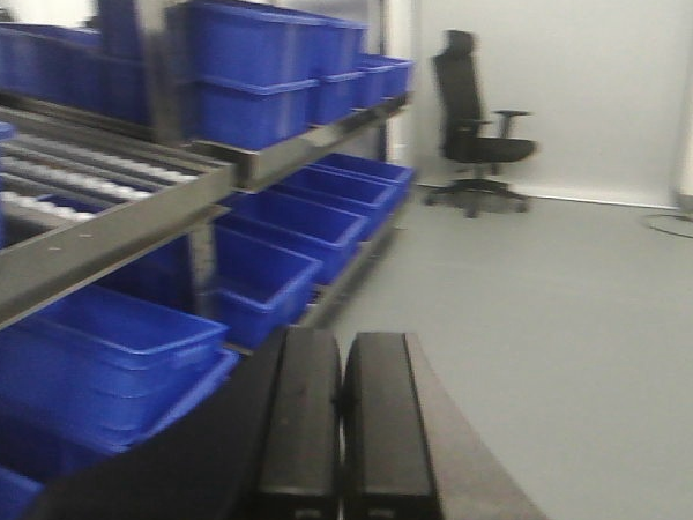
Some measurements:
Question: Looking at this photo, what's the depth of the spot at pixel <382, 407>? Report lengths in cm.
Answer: The depth is 9.2 centimeters.

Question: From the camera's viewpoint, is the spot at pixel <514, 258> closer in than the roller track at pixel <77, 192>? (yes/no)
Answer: No

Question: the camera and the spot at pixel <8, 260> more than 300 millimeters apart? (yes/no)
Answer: Yes

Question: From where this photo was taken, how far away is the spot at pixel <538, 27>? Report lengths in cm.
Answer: Around 344.3 centimeters.

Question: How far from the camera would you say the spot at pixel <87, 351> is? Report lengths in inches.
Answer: 37.5 inches.

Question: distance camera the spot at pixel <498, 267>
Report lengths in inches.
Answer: Around 101.9 inches.

